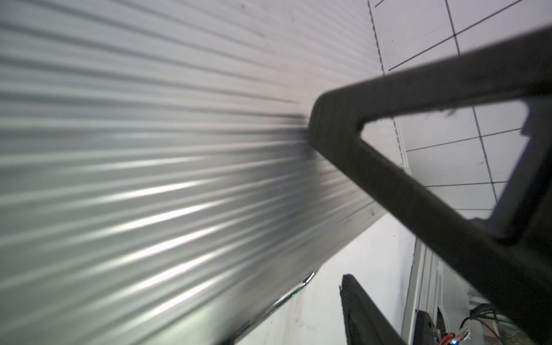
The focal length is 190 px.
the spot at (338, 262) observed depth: 16.5 cm
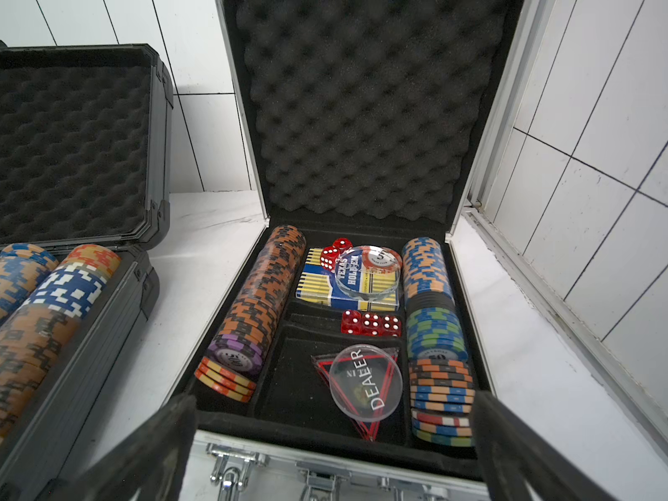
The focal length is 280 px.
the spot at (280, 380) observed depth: 20.6 cm
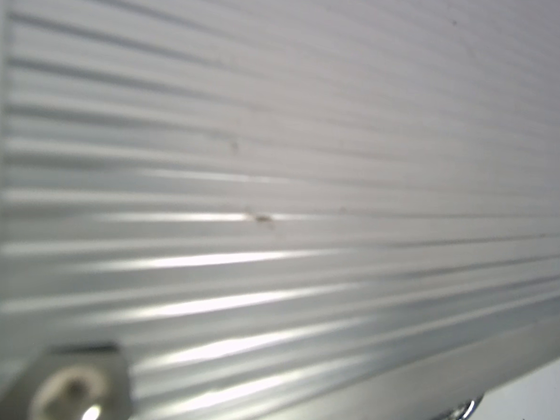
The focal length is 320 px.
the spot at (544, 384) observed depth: 19.5 cm
